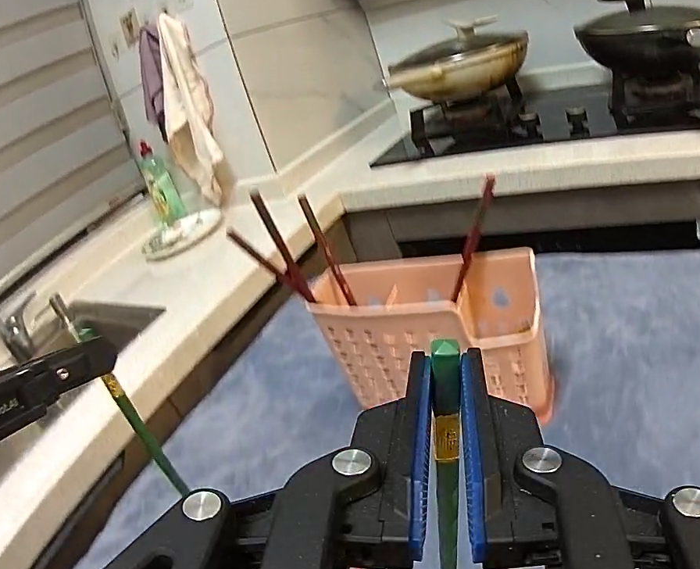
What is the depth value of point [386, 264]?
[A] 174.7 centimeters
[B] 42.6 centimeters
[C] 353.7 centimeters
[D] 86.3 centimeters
[B]
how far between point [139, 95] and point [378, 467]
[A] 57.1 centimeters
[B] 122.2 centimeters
[B]
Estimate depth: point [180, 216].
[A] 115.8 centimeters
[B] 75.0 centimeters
[A]
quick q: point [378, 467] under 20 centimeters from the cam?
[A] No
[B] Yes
[B]
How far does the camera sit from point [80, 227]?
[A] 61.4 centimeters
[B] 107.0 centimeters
[B]
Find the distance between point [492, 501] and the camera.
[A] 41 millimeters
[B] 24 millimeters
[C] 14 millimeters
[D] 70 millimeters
[D]
